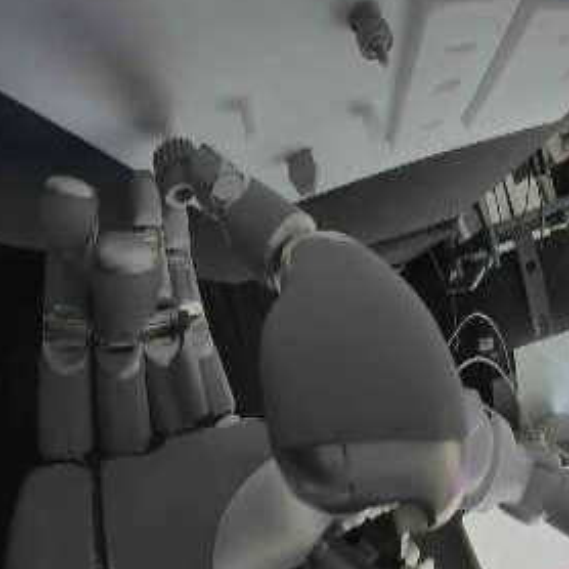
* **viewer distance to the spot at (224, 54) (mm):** 94
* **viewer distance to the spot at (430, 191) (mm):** 356
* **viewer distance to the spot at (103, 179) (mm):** 150
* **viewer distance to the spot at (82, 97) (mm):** 84
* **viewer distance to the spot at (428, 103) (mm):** 147
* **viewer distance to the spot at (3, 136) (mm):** 81
